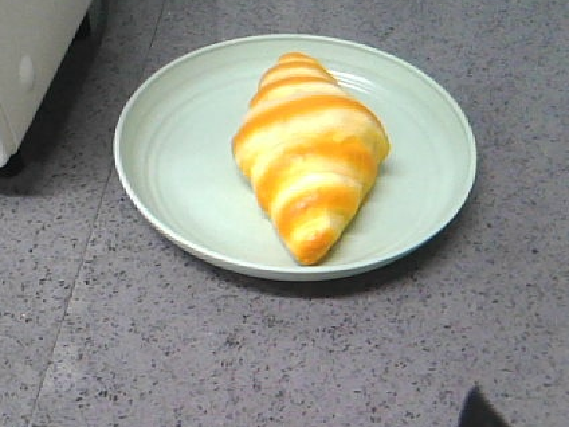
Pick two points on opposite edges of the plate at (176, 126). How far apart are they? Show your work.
Actual size ≈ 19.2 cm
Edge pixels: (116, 157), (475, 157)
Size in the image = 475 - 116 = 359 px
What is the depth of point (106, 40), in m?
0.471
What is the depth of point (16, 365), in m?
0.306
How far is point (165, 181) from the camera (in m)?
0.373
